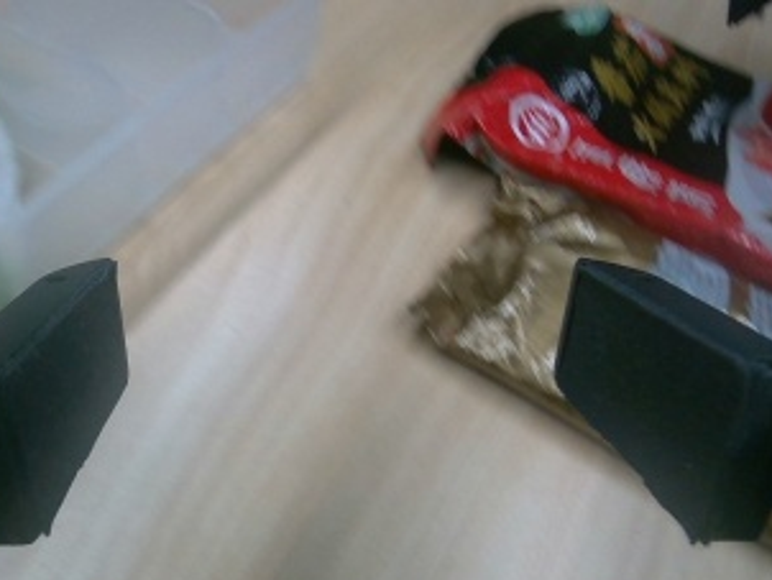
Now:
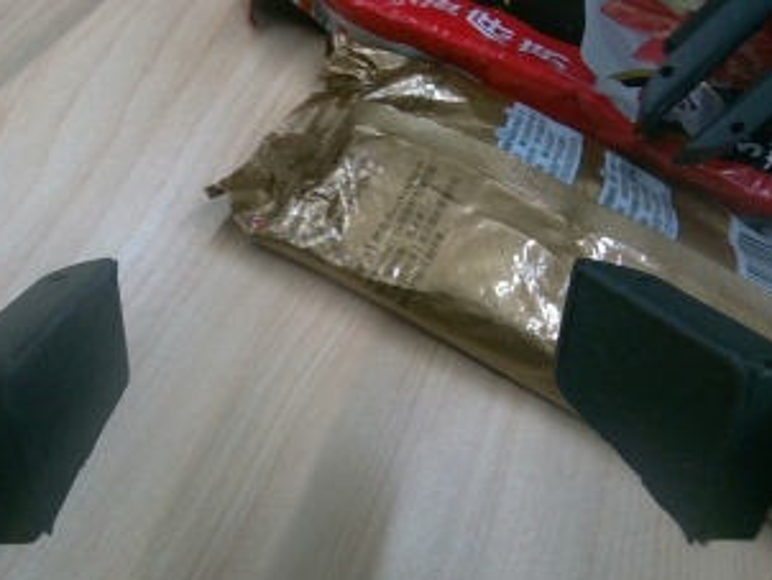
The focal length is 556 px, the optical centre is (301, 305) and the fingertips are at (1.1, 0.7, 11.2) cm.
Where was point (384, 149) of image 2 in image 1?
[551, 280]
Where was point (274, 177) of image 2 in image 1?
[457, 296]
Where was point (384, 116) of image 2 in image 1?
[551, 252]
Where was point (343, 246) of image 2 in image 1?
[520, 361]
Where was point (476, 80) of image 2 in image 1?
[630, 223]
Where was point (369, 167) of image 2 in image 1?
[539, 294]
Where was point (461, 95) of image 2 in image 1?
[618, 238]
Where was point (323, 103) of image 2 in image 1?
[494, 236]
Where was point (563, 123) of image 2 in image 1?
[711, 264]
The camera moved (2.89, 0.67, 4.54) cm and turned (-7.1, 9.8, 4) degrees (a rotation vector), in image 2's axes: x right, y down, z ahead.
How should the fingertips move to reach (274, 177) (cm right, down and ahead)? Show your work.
Same point in image 1: (457, 296)
Lens distortion: small
Corrected for the turn = (457, 296) rotated by (7.1, -9.8, -4) degrees = (356, 220)
Parallax in x = 356 - 274 = 82 px
Pixels from centre = 356 - 301 = 55 px
Depth = (focal length * move right - pixels from centre * move ahead) / parallax = (556 * 2.89 - 55 * 4.54) / 82 = (1606.84 - 249.7) / 82 = 1357.14 / 82 = 16.6 cm
Right of the camera = (x - centre x) * depth / focal length = (274 - 301) * 16.6 / 556 = -0.8 cm
Down from the camera = (y - centre y) * depth / focal length = (177 - 305) * 16.6 / 556 = -3.8 cm
From the fingertips = (right, down, depth) - fingertips = (-0.8, -3.8, 16.6) - (1.1, 0.7, 11.2) = (-1.9, -4.5, 5.4) cm
Would closing now pinch that exact spot? no
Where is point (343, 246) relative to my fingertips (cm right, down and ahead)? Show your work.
Same point in image 1: (520, 361)
Lens distortion: small
Corrected for the turn = (520, 361) rotated by (7.1, -9.8, -4) degrees = (416, 279)
Parallax in x = 416 - 343 = 73 px
Pixels from centre = 416 - 301 = 115 px
Depth = (focal length * move right - pixels from centre * move ahead) / parallax = (556 * 2.89 - 115 * 4.54) / 73 = (1606.84 - 522.1) / 73 = 1084.74 / 73 = 14.9 cm
Right of the camera = (x - centre x) * depth / focal length = (343 - 301) * 14.9 / 556 = 1.1 cm
Down from the camera = (y - centre y) * depth / focal length = (246 - 305) * 14.9 / 556 = -1.6 cm
From the fingertips = (right, down, depth) - fingertips = (1.1, -1.6, 14.9) - (1.1, 0.7, 11.2) = (0.0, -2.3, 3.7) cm
Would closing now pinch that exact spot? no
